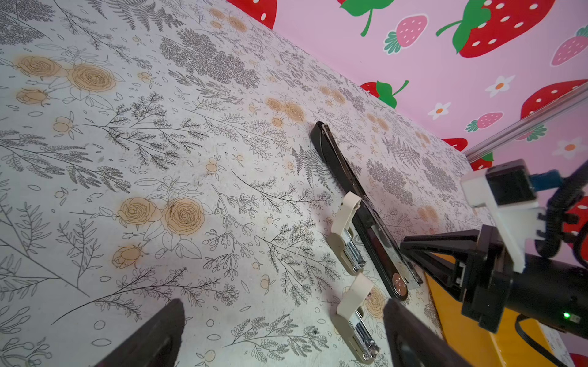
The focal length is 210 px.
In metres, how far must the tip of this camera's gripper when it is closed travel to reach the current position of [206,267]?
0.135

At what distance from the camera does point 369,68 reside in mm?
580

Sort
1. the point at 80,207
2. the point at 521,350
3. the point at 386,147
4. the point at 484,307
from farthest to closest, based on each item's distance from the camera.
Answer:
1. the point at 386,147
2. the point at 521,350
3. the point at 484,307
4. the point at 80,207

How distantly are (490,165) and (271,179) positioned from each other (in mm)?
913

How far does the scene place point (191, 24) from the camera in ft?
1.165

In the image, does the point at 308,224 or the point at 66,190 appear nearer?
the point at 66,190

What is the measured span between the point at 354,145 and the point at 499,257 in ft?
0.925

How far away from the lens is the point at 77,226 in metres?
0.171

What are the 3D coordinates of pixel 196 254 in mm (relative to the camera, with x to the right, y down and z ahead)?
(-88, 58, 203)

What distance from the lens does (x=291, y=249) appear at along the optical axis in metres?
0.256

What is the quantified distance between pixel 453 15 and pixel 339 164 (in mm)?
485

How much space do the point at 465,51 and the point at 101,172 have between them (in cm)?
80.0

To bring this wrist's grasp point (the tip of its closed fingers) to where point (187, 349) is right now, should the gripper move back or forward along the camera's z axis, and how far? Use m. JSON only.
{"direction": "forward", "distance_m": 0.076}

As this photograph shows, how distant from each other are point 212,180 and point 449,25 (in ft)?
2.150

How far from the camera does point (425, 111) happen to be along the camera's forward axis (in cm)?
67.8

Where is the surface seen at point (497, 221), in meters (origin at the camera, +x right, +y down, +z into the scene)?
(0.202, 0.026, 0.196)

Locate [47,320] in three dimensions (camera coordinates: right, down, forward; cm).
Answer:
(-16.6, 8.3, 14.2)

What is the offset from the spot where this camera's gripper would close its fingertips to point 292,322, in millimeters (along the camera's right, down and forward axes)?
(8, 79, 124)

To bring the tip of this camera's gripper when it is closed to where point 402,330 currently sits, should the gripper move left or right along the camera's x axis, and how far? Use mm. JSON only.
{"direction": "right", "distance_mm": 45}

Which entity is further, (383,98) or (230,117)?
(383,98)

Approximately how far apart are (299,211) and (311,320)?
0.122m

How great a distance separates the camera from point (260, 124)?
32.7 centimetres

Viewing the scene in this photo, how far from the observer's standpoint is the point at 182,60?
0.309 metres

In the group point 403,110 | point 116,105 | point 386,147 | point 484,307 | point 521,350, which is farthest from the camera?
point 403,110

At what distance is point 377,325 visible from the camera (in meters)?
0.267

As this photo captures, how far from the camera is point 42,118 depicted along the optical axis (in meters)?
0.193

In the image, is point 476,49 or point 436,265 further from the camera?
point 476,49
